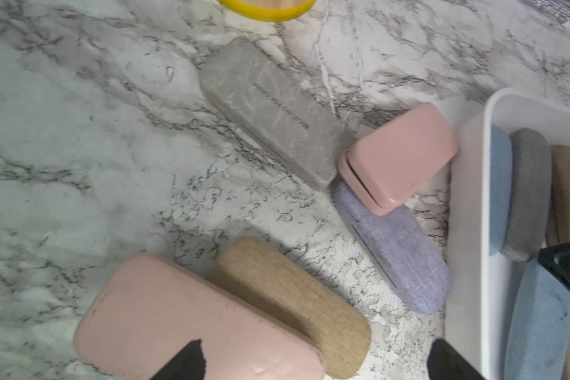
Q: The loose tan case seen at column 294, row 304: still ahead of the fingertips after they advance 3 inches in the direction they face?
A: Yes
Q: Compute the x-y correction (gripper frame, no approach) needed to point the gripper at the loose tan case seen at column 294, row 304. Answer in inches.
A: 0.5 inches to the left / 3.2 inches down
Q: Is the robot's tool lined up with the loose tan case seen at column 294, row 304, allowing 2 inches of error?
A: No
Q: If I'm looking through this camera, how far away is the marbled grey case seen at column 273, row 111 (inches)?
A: About 9.8 inches
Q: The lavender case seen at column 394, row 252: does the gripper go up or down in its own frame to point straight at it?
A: Down
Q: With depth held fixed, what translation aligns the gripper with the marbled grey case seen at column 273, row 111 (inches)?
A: 1.4 inches to the left / 2.0 inches up
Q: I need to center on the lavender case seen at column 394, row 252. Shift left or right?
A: Right
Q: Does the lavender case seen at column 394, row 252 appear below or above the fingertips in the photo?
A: Above
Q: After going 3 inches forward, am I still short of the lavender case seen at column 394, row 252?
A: Yes
